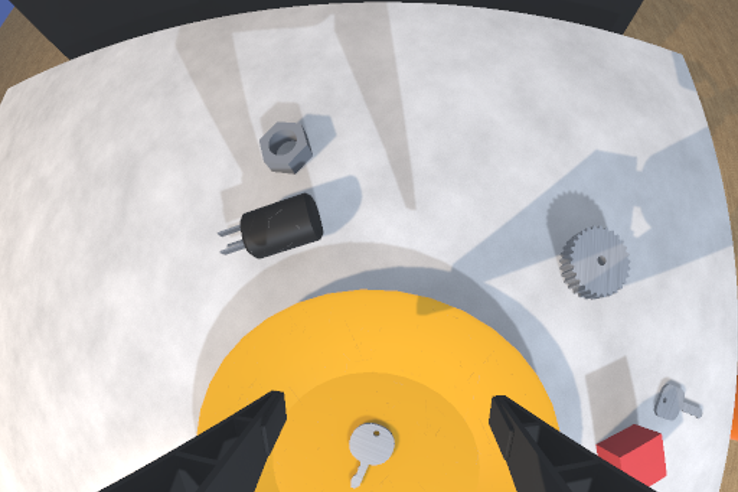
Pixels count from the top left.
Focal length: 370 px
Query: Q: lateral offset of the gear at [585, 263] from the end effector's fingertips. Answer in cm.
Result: 12.2 centimetres right to line up with the gear at [585, 263].
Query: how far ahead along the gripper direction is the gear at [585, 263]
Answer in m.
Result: Roughly 0.072 metres ahead of the tips.
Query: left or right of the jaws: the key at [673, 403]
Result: Easy: right.
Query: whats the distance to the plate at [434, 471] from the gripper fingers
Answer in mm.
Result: Distance is 94 millimetres.
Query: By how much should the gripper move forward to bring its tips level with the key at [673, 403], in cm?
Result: Estimated 4.7 centimetres.
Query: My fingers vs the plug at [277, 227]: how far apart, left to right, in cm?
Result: From here, 6.6 centimetres left.
